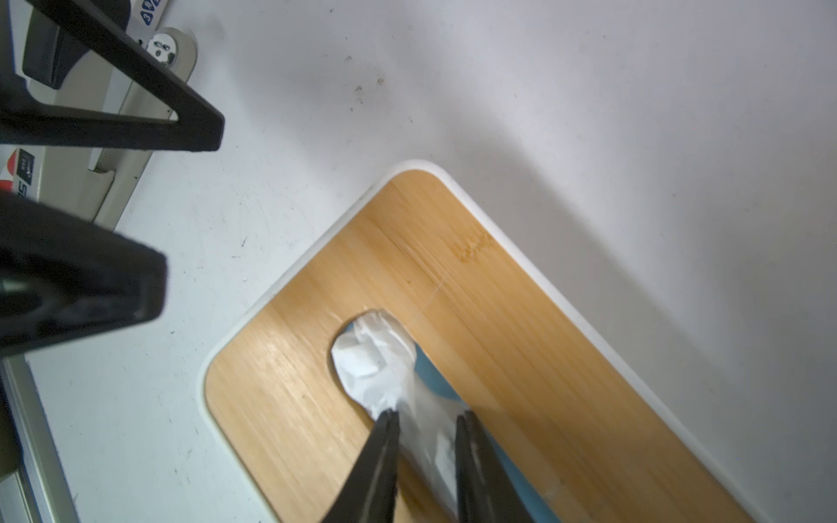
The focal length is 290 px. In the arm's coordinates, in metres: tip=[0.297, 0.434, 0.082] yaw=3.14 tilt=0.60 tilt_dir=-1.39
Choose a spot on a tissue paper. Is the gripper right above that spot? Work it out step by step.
Tissue paper: pixel (375, 358)
Spot straight below the gripper: (422, 427)
Gap right in the picture ≈ -0.015 m
Gap up in the picture ≈ 0.021 m
Picture right, in the arm's axes = (cos(yaw), sin(yaw)) = (cos(3.14), sin(3.14)) = (-1.000, 0.002)
Picture up, in the arm's axes = (-sin(yaw), cos(yaw)) = (-0.002, -1.000)
Move = gap right × picture right + gap up × picture up = -0.015 × (-1.000, 0.002) + 0.021 × (-0.002, -1.000) = (0.015, -0.021) m
New position = tip + move = (0.297, 0.434) + (0.015, -0.021) = (0.312, 0.413) m
Length of the move = √(0.015² + (-0.021)²) = 0.026 m
Lined up (within 0.02 m)? 0.026 ≥ 0.02, so no
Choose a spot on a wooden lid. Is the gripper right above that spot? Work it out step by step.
Wooden lid: pixel (476, 290)
Spot straight below the gripper: (422, 427)
Gap right in the picture ≈ 0.017 m
Gap up in the picture ≈ 0.041 m
Picture right, in the arm's axes = (cos(yaw), sin(yaw)) = (cos(3.14), sin(3.14)) = (-1.000, 0.002)
Picture up, in the arm's axes = (-sin(yaw), cos(yaw)) = (-0.002, -1.000)
Move = gap right × picture right + gap up × picture up = 0.017 × (-1.000, 0.002) + 0.041 × (-0.002, -1.000) = (-0.017, -0.041) m
New position = tip + move = (0.297, 0.434) + (-0.017, -0.041) = (0.280, 0.393) m
Length of the move = √((-0.017)² + (-0.041)²) = 0.044 m
Lined up (within 0.02 m)? 0.044 ≥ 0.02, so no
